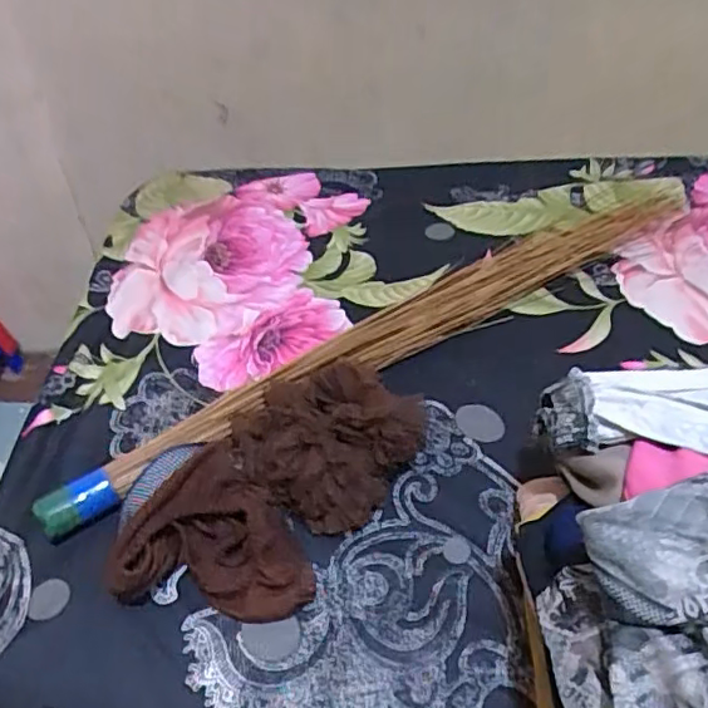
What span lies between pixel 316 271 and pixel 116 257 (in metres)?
0.28

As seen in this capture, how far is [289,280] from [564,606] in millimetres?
522

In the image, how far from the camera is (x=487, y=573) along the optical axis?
21.66 inches

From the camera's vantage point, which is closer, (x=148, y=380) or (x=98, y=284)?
(x=148, y=380)

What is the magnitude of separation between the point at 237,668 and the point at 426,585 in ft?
0.50

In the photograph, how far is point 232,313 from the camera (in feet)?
2.57

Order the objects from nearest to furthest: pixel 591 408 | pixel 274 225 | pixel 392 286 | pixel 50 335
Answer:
pixel 591 408, pixel 392 286, pixel 274 225, pixel 50 335

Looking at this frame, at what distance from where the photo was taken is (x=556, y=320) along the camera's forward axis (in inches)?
29.89

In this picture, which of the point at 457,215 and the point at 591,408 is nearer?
the point at 591,408

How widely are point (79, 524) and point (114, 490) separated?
0.04 metres

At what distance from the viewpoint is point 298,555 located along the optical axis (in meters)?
0.55

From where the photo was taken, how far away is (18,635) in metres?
0.54

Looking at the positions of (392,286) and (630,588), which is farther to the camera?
(392,286)

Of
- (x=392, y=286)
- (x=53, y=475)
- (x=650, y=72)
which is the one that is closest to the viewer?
(x=53, y=475)

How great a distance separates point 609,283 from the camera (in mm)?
787

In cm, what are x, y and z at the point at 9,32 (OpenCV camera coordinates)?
(-56.8, -53.0, 116.2)

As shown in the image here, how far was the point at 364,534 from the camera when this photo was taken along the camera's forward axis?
580 millimetres

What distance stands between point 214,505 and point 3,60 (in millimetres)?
993

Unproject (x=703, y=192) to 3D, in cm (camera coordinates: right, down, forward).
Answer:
(43.9, -20.3, 88.6)

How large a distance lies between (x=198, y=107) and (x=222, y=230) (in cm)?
39.4

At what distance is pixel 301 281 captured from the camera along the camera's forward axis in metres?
0.82

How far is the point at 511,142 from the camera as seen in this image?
50.59 inches

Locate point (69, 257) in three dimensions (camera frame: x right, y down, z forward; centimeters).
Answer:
(-55.9, -18.9, 138.6)
